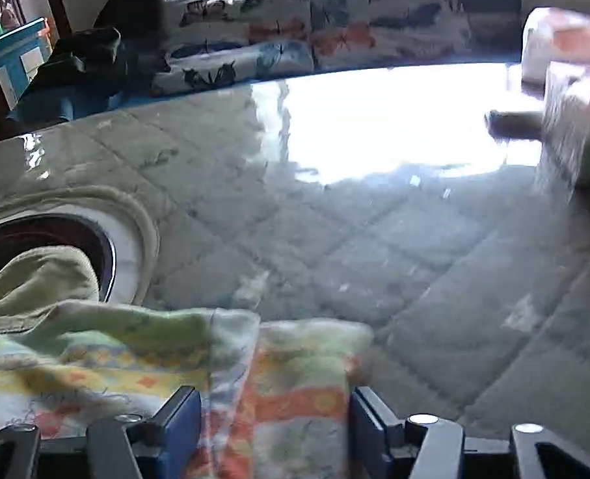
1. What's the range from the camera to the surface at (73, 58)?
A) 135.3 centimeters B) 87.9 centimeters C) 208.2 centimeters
A) 135.3 centimeters
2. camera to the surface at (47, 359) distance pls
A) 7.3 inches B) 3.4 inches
A) 7.3 inches
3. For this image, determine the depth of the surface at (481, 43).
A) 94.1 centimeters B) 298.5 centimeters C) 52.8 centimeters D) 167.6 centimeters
D) 167.6 centimeters
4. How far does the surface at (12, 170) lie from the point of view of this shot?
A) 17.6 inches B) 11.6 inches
A) 17.6 inches
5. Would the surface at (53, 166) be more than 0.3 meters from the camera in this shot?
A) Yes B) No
A) Yes
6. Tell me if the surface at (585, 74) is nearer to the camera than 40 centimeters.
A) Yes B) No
A) Yes
